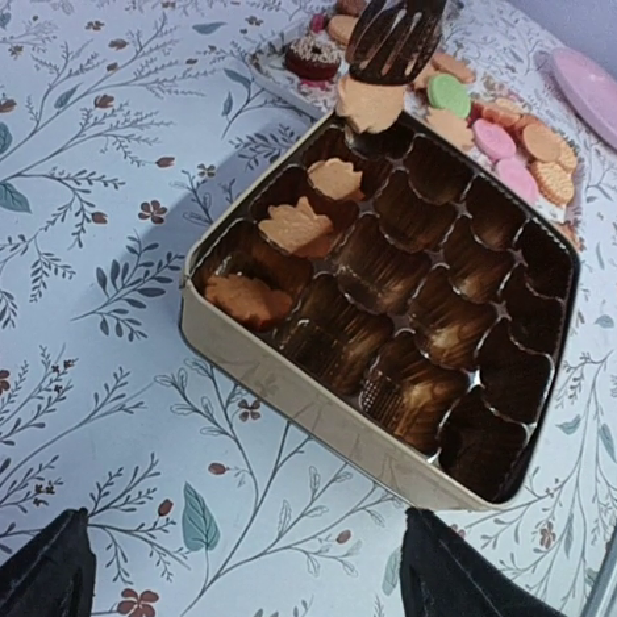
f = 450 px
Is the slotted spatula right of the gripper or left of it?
right

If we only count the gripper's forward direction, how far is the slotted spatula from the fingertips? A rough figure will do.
0.17 m

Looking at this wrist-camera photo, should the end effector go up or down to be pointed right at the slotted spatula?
up

